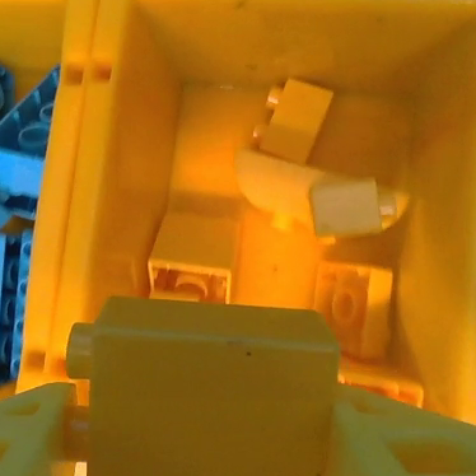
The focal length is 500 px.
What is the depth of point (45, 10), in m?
0.167
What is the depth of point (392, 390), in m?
0.149
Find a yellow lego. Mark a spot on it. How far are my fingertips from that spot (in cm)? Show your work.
Where the fingertips would meet: at (192, 407), depth ≈ 9.3 cm
Yellow lego: at (213, 402), depth ≈ 7.7 cm
Ahead = object depth - fingertip depth = 7.7 - 9.3 = -1.6 cm
Right of the fingertips ≈ 0.3 cm
Down from the fingertips ≈ -0.7 cm
Total distance = √(ahead² + right² + down²) = √((-1.6)² + 0.3² + (-0.7)²) = 1.8 cm
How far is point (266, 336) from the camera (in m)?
0.076
